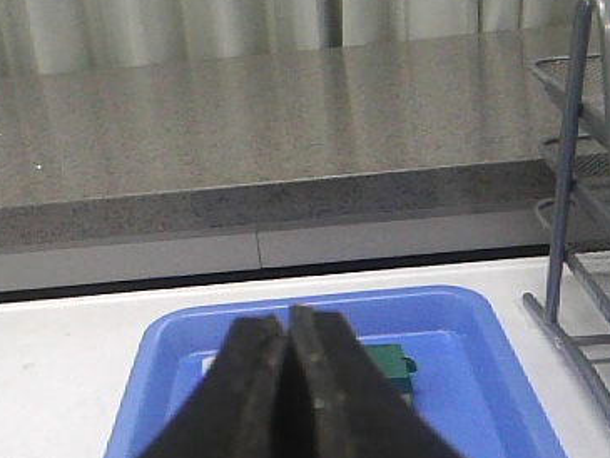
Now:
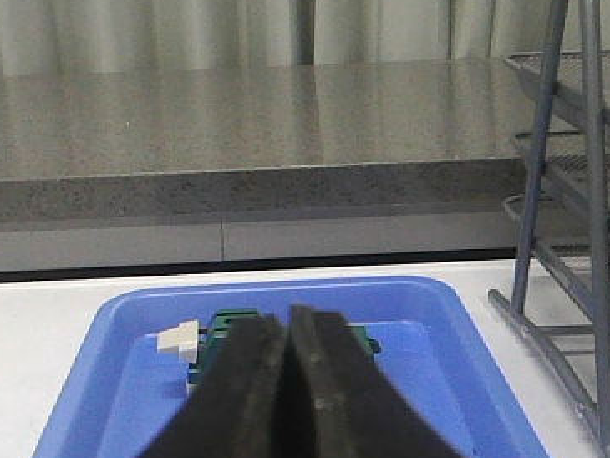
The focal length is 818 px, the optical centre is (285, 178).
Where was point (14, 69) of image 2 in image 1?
[47, 65]
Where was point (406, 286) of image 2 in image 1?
[440, 296]
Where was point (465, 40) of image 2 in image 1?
[495, 12]
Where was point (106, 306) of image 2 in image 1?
[152, 328]
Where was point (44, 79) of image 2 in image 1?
[77, 76]
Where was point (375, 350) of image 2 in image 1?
[409, 364]
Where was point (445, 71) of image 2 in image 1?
[475, 48]
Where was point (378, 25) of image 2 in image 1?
[405, 3]
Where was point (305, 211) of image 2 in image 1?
[338, 218]
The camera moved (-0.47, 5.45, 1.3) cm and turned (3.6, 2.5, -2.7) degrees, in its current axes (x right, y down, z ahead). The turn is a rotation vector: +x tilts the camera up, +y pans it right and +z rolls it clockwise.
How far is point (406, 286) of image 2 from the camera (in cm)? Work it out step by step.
Match in image 1: (440, 296)
Lens distortion: small
Without the rotation = (440, 296) rotated by (-3.6, -2.5, 2.7) degrees = (398, 354)
Parallax in y = 354 - 286 = 68 px
Pixels from centre = 354 - 178 = 176 px
Depth = (focal length * move down - pixels from centre * move ahead) / parallax = (818 * 5.45 - 176 * 1.3) / 68 = (4458.1 - 228.8) / 68 = 4229.3 / 68 = 62.2 cm
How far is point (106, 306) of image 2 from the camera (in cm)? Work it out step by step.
Match in image 1: (152, 328)
Lens distortion: small
Without the rotation = (152, 328) rotated by (-3.6, -2.5, 2.7) degrees = (105, 376)
Parallax in y = 376 - 306 = 70 px
Pixels from centre = 376 - 178 = 198 px
Depth = (focal length * move down - pixels from centre * move ahead) / parallax = (818 * 5.45 - 198 * 1.3) / 70 = (4458.1 - 257.4) / 70 = 4200.7 / 70 = 60.0 cm
